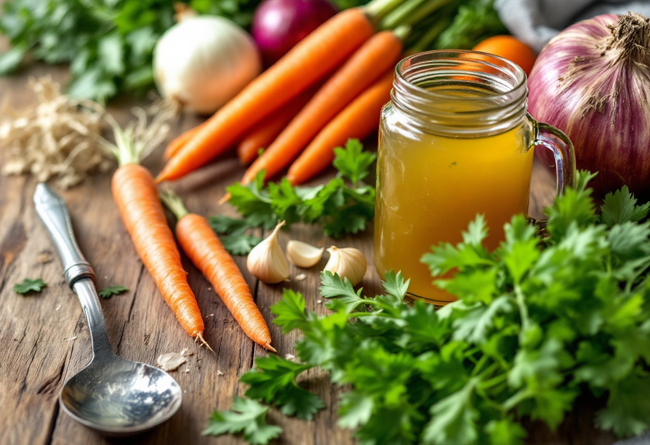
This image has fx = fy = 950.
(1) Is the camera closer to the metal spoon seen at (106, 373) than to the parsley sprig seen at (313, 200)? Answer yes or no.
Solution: Yes
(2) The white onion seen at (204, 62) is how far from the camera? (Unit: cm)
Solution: It's 69.8 centimeters away.
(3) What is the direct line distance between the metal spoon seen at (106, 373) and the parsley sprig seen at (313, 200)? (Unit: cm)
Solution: About 16.4 centimeters apart.
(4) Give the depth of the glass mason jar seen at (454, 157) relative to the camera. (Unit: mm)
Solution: Its depth is about 484 millimeters.
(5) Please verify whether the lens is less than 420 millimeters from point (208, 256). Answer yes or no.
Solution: No
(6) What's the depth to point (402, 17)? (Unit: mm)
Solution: About 696 millimeters from the camera.
